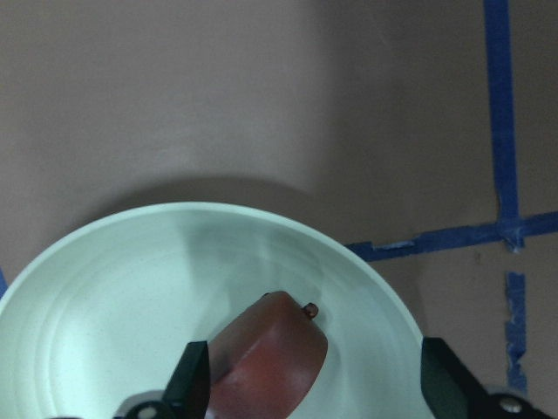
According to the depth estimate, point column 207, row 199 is 18 centimeters from the camera.
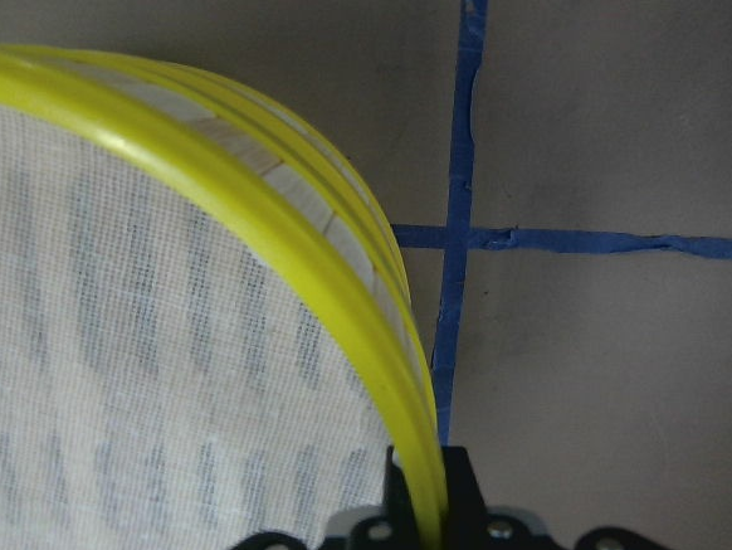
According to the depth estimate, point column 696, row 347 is 27 centimeters from the camera.
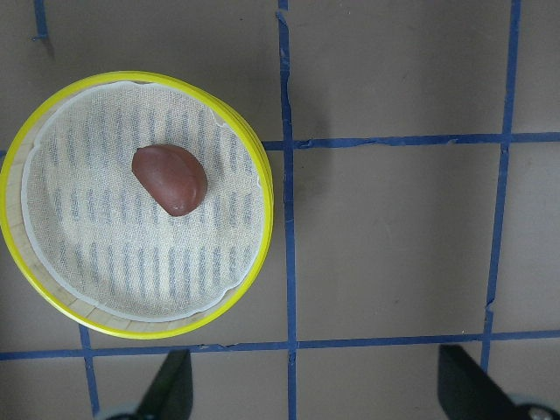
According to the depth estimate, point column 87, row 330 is 48 centimeters from the camera.
